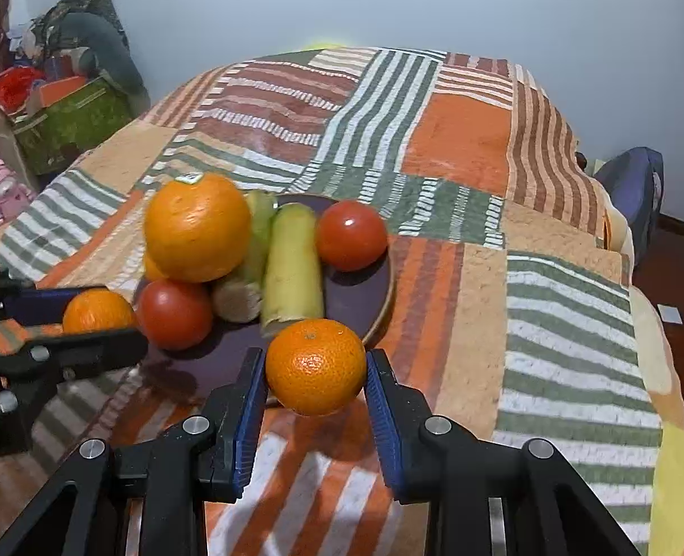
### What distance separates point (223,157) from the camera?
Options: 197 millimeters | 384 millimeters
384 millimeters

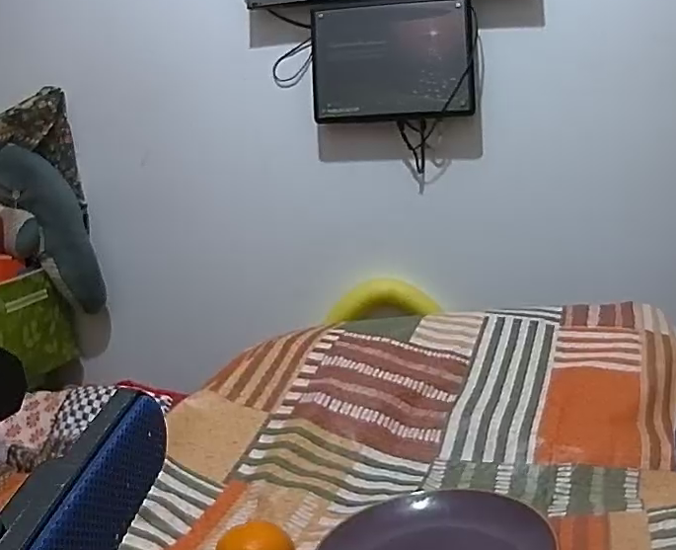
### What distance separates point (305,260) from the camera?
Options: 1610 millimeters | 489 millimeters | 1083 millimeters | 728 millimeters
1610 millimeters

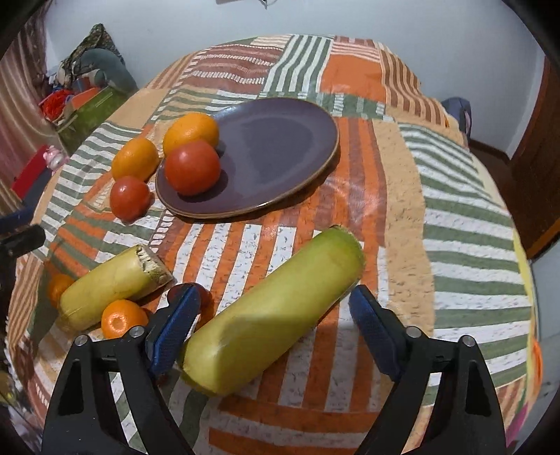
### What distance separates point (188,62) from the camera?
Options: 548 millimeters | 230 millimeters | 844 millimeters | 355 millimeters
355 millimeters

